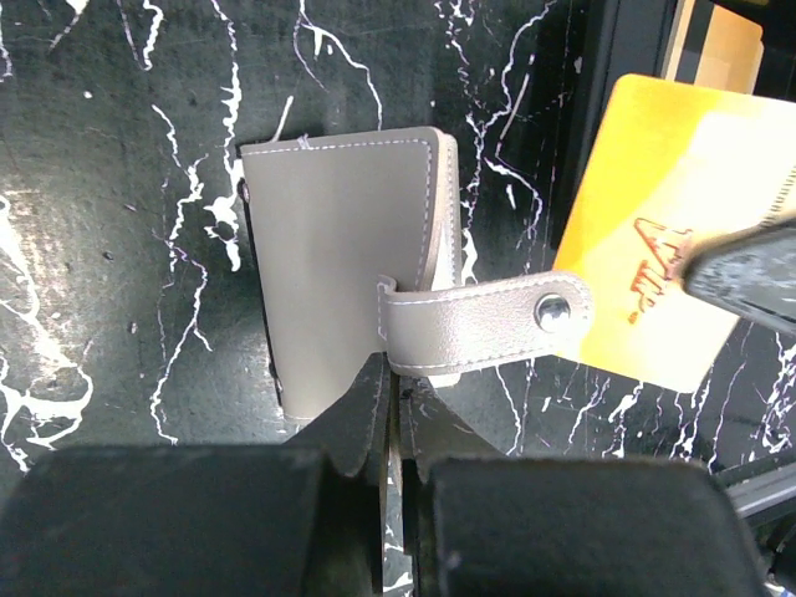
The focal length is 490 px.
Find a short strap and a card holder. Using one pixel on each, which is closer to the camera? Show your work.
Short strap: at (465, 328), depth ≈ 11.6 cm
Card holder: at (355, 224), depth ≈ 14.4 cm
Comparison: 11.6 < 14.4
Closer to the camera: short strap
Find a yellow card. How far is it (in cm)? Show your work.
Position in the image: (692, 162)
Edges: (628, 376), (724, 91)
Size in the image = √((724 - 628)² + (376 - 91)²) = 301 px
Real size ≈ 8.4 cm
Depth = focal length × real size / size in the image = 490 × 8.4 / 301 = 13.7 cm
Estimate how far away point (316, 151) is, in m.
0.150
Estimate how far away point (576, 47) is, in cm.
21.0
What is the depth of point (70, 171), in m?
0.149
